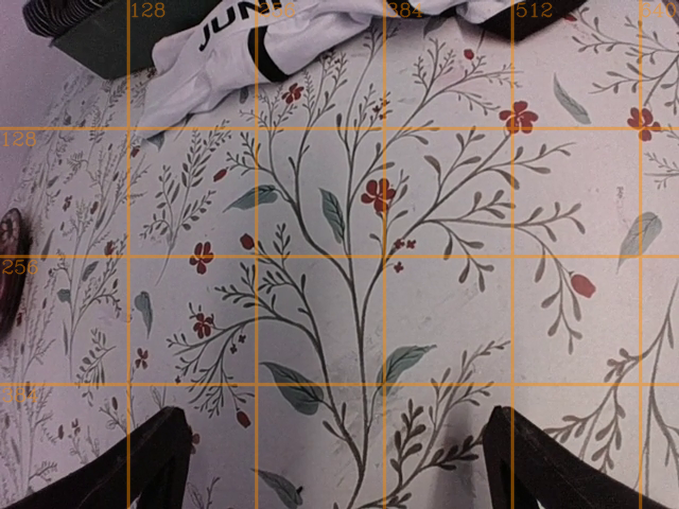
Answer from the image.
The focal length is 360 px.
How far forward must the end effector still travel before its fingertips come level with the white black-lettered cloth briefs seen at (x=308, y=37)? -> The white black-lettered cloth briefs seen at (x=308, y=37) are 14.6 centimetres ahead.
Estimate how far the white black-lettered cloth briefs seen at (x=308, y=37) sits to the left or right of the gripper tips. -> Roughly 1.6 centimetres left.
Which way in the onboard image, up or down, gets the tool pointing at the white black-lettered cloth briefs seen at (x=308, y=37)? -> Shift up.
